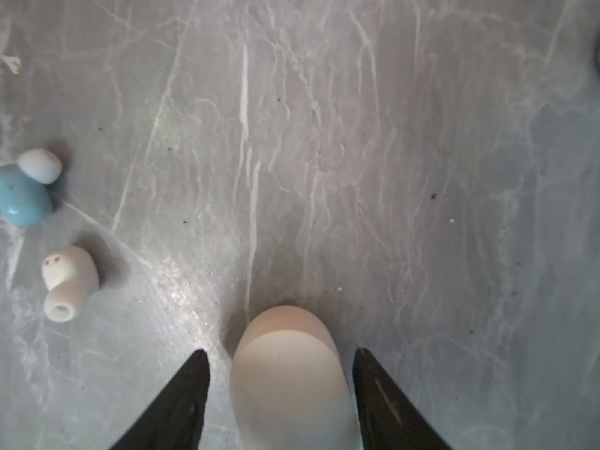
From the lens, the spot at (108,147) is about 9.5 centimeters away.
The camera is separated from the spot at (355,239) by 10.6 centimeters.
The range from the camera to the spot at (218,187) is 10.0 centimeters.
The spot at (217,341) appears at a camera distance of 10.8 centimeters.
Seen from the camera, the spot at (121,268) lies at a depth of 10.1 centimeters.
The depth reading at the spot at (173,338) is 10.7 centimeters.
